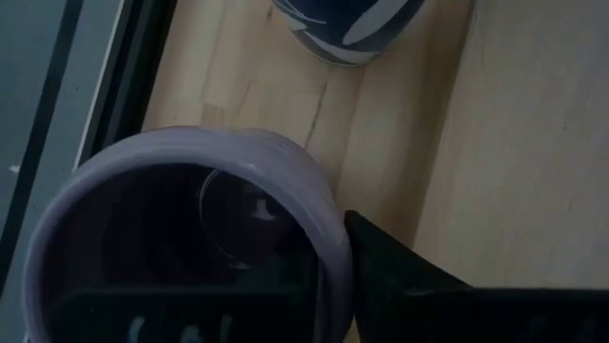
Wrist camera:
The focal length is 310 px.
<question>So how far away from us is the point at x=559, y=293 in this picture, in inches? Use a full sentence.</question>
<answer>The estimated depth of the point at x=559, y=293 from the camera is 1.4 in.</answer>
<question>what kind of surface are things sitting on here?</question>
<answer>a light wooden surface</answer>
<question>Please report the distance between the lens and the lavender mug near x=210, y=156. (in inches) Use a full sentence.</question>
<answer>The scene depth at the lavender mug near x=210, y=156 is 3.0 in.</answer>
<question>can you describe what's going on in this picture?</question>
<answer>a pale purple cup or mug is seen up close from above, with dark gripper parts in front of it at the bottom. behind it is part of a dark blue and white patterned item on a light wooden surface. there's a window-like frame with a dark edge along the left side.</answer>
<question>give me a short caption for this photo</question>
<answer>a robot gripper's close-up view of a light purple mug on a wooden surface.</answer>
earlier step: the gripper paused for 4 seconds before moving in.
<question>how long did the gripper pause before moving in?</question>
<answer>it paused for 4 seconds.</answer>
